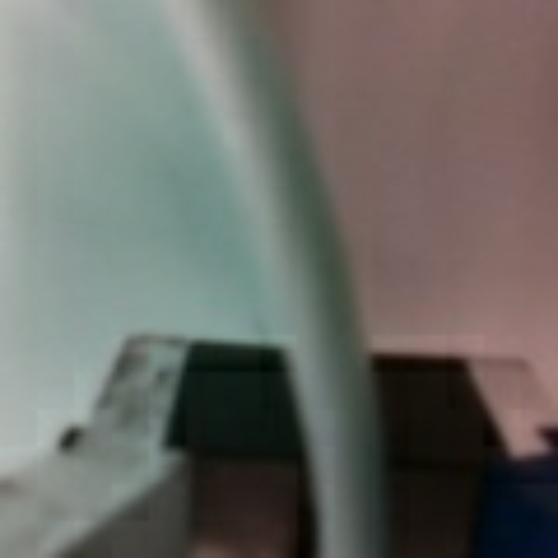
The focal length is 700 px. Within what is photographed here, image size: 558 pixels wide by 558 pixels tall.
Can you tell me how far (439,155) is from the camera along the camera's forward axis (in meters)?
0.167

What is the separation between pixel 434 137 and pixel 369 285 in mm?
43

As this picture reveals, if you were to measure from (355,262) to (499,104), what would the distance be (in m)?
0.053

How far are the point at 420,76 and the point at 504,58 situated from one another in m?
0.018

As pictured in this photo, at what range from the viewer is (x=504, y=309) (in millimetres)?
177

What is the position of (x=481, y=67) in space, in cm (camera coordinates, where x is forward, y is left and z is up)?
(15.6, -3.9, 5.1)

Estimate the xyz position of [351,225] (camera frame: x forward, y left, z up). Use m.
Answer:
(0.182, -0.013, 0.020)

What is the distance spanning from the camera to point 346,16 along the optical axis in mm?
161

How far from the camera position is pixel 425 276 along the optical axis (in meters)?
0.181

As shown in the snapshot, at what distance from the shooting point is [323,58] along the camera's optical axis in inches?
6.56

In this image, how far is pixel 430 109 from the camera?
163 millimetres

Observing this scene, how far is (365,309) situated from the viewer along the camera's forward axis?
19.1cm

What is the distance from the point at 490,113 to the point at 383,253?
4.3 centimetres

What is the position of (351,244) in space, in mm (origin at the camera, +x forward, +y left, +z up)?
(185, -13, 15)

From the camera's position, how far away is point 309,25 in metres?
0.165

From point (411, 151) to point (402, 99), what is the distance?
12mm

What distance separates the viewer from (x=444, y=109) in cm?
16.2

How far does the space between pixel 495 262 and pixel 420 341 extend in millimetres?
30
